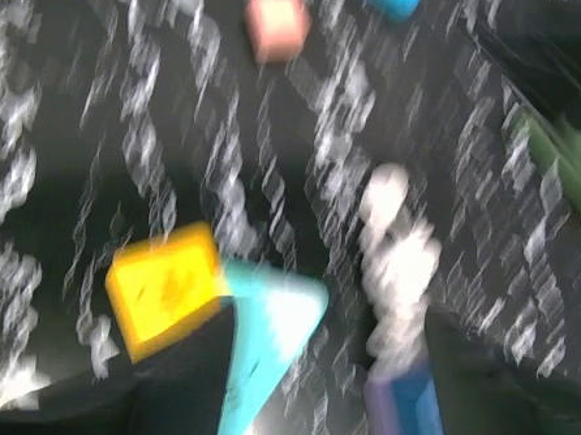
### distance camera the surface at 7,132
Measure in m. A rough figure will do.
Depth: 0.39 m.

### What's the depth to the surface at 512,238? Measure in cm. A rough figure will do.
The camera is 52 cm from the surface at 512,238.

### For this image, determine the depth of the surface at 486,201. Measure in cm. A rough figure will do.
Roughly 52 cm from the viewpoint.

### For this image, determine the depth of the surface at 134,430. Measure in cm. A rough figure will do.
Roughly 7 cm.

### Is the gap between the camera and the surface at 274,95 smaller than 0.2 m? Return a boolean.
false

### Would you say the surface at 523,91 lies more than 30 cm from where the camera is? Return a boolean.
true

